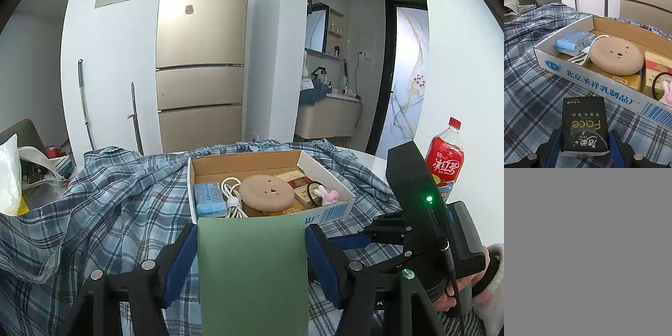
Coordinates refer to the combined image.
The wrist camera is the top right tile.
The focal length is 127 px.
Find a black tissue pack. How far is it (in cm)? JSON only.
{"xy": [584, 125], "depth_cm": 12.3}
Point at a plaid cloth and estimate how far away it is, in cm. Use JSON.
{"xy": [518, 96], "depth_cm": 17.2}
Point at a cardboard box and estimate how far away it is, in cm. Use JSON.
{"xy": [627, 94], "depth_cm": 13.2}
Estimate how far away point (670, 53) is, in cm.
21.3
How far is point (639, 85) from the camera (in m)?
0.155
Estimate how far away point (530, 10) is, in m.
0.420
